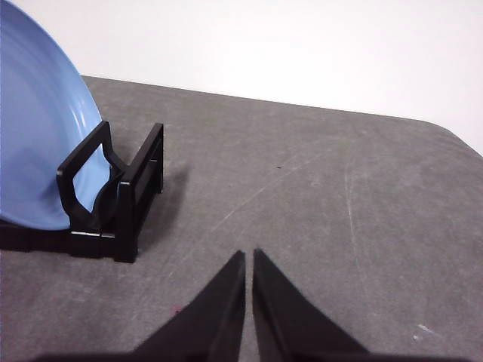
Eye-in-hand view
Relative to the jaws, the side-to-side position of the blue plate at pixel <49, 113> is 194 millimetres to the left.
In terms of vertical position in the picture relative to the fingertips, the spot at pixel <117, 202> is further up.
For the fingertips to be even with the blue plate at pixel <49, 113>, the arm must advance 232 millimetres.
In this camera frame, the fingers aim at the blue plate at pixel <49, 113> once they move up.
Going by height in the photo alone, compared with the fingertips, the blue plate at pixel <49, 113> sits higher.
